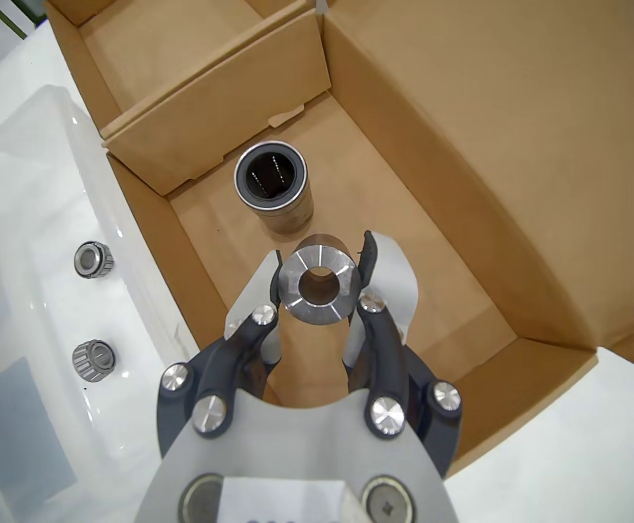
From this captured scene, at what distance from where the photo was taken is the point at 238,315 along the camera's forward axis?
8.9 centimetres

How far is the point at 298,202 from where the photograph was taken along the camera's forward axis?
0.162 m

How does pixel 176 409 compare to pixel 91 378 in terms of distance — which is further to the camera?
pixel 91 378

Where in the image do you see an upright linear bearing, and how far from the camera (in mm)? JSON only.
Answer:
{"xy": [272, 183], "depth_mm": 182}

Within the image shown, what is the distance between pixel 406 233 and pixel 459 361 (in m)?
0.115

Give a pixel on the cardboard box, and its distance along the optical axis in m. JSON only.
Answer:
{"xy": [445, 149], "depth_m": 0.149}

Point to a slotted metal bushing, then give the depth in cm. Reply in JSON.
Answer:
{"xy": [318, 314], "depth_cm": 11.0}

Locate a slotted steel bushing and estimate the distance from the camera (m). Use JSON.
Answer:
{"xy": [318, 288], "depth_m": 0.117}

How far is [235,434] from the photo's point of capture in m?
0.054

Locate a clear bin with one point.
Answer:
(40,149)

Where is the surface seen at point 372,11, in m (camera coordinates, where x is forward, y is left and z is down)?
(0.154, -0.042, -0.167)

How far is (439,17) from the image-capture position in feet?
0.439

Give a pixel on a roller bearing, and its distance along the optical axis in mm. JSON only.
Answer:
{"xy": [94, 260], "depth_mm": 228}

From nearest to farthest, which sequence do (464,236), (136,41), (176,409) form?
(176,409)
(464,236)
(136,41)

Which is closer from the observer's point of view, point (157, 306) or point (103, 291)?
point (157, 306)

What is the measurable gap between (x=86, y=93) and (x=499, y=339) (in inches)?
16.79

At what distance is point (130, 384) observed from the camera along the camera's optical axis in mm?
216

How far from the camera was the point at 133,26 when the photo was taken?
0.279 m

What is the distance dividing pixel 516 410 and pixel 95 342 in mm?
327

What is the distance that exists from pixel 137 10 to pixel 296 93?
0.292 m

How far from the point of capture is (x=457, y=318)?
0.193 m

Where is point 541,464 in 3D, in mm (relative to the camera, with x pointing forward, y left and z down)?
(171, -192, 181)

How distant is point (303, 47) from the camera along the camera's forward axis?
0.191 m
